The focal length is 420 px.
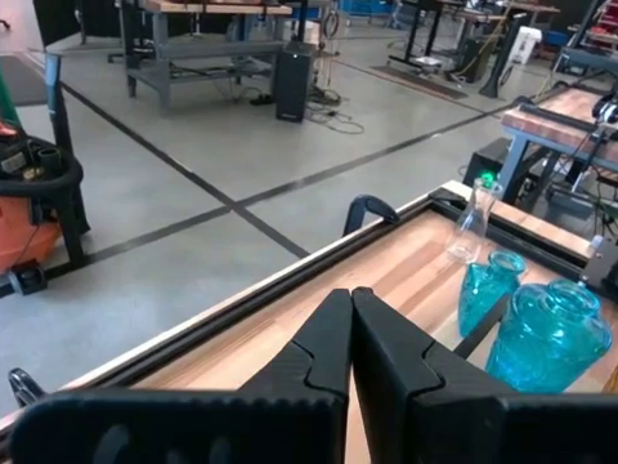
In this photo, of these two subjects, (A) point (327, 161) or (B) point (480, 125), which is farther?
(B) point (480, 125)

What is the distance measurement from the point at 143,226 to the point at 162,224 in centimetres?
9.5

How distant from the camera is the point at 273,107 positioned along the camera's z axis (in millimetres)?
4070

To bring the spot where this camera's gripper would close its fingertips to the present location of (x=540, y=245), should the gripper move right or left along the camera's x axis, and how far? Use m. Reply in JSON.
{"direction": "right", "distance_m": 0.439}

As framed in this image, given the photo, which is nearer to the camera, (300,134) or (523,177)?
(523,177)

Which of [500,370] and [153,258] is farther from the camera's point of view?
[153,258]

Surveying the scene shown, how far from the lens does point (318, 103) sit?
436.8 centimetres

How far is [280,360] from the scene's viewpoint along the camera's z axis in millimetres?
66

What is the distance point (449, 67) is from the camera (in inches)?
252.23

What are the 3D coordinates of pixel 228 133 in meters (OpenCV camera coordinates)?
(-0.649, -0.794, 3.384)

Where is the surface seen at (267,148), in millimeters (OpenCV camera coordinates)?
(-321, -637, 3219)

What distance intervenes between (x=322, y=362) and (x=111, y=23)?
6179mm

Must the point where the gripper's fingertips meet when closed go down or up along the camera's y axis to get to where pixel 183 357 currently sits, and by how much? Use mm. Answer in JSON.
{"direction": "down", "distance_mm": 128}

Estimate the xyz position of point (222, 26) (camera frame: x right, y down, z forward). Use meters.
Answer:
(-0.783, -1.851, 3.769)

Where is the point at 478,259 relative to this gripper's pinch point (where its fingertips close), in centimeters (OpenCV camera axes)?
(29.6, 3.0, 64.2)

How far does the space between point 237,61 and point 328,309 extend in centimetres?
435.3

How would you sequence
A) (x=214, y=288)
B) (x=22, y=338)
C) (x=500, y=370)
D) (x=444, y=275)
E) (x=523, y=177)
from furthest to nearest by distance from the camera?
(x=523, y=177)
(x=214, y=288)
(x=22, y=338)
(x=444, y=275)
(x=500, y=370)

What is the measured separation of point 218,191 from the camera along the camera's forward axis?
2.569 meters

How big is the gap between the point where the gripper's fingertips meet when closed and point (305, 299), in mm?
502

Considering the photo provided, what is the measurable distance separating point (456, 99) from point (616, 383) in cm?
558.6

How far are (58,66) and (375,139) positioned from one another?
8.599 ft

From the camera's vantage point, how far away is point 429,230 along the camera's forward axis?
0.812m

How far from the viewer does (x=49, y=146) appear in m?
1.674

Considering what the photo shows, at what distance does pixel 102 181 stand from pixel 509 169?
86.65 inches

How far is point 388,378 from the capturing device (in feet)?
0.230

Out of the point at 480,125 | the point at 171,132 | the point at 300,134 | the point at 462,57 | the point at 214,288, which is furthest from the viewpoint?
the point at 462,57

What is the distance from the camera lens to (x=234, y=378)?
479mm
